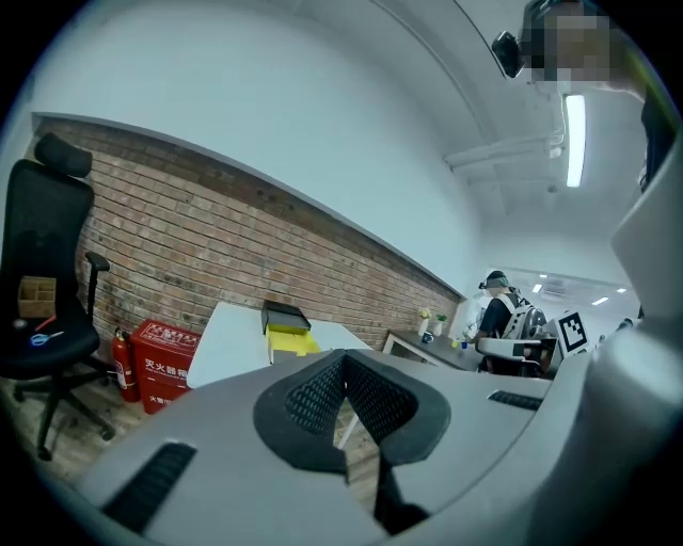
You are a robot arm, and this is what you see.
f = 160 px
### What's the depth of the surface at (351, 142) in this frame?
85.3 centimetres.

### What distance separates the surface at (298, 215) from the camera?
90.1 centimetres.

### Could you work out the distance between the surface at (351, 142) and the surface at (483, 261)?
315.3 centimetres.

### So how far away from us is the surface at (359, 129) in this picture?
86.5 centimetres.

### The surface at (426, 179) — depth?
131.6 centimetres.

